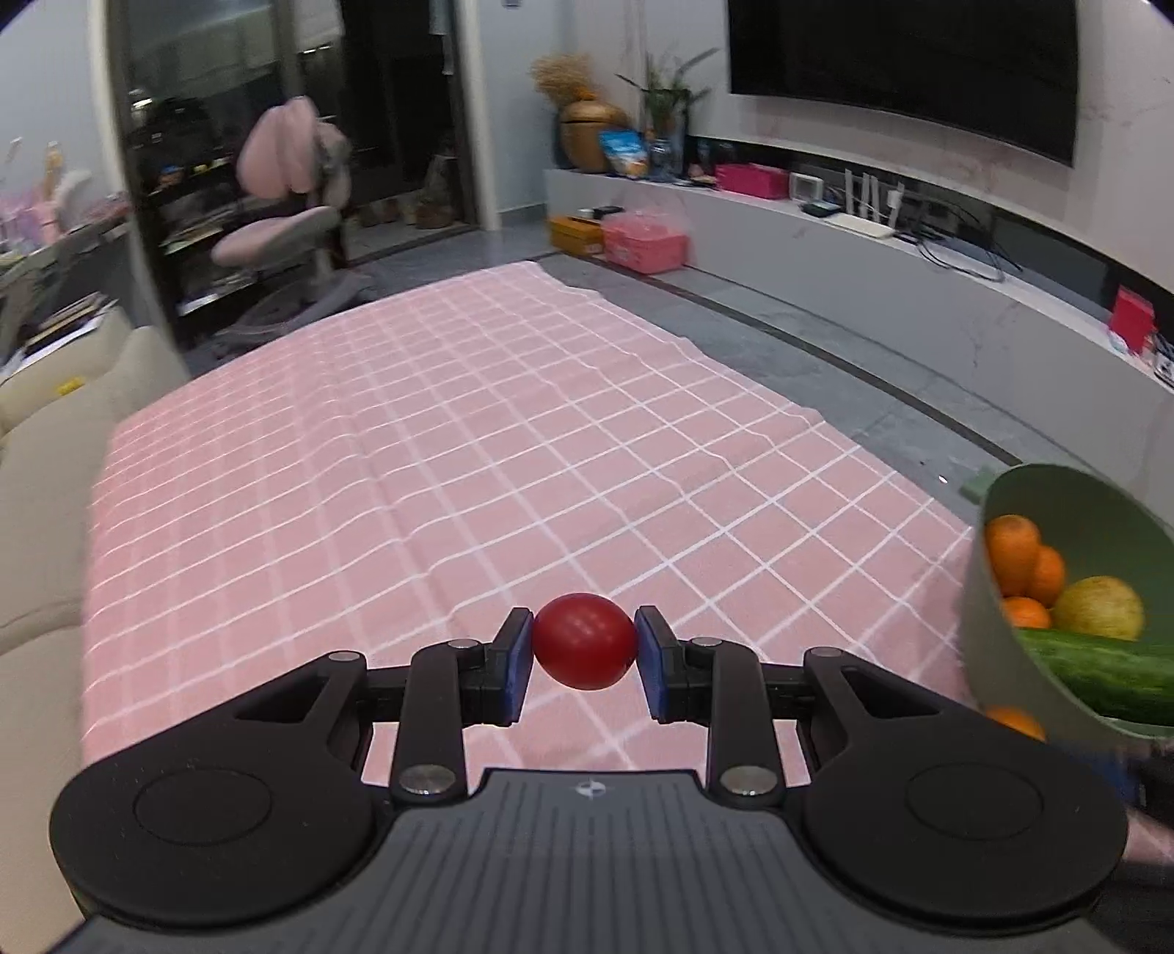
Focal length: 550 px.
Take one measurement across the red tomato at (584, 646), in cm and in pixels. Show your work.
True span ~ 2.6 cm
Opposite edges: (584, 592), (584, 690)
Span in the image = 690 - 592 = 98 px
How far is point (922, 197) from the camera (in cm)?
126.1
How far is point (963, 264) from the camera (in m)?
1.171
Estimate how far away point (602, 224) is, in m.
1.981
